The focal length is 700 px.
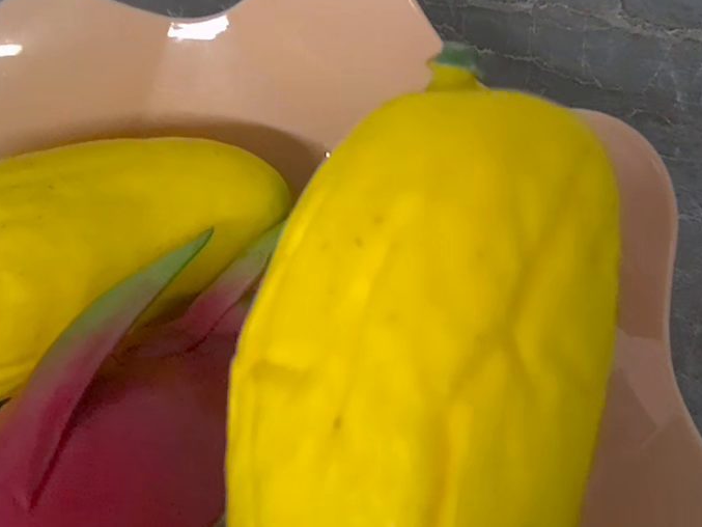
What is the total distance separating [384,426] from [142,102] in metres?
0.179

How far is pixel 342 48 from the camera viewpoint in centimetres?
20.5

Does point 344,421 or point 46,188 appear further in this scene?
point 46,188

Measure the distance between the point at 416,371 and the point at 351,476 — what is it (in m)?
0.011

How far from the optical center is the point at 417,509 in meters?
0.067

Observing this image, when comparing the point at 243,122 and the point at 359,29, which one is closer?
the point at 359,29

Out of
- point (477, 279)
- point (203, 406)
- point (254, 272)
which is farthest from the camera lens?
point (254, 272)

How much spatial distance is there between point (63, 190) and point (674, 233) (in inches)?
6.03

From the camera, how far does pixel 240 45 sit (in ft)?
0.699

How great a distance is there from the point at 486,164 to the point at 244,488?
0.131 feet

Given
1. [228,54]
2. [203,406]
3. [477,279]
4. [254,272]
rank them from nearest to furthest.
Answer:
[477,279] → [203,406] → [254,272] → [228,54]

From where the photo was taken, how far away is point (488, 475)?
0.222ft

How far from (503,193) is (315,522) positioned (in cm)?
3.5

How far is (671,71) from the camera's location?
248 millimetres

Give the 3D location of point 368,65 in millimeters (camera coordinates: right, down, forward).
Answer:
(6, -57, 205)

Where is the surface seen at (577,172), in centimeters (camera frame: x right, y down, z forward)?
(2.4, -0.9, 7.3)

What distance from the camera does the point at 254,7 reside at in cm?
20.7

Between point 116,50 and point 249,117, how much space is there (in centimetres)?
4.4

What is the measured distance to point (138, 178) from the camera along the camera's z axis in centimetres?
18.5

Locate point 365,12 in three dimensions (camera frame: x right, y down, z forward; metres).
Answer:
(0.004, -0.069, 0.198)

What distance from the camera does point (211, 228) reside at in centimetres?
18.2

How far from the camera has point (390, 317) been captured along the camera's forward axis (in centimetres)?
6.8

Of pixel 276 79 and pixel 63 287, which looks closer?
pixel 63 287
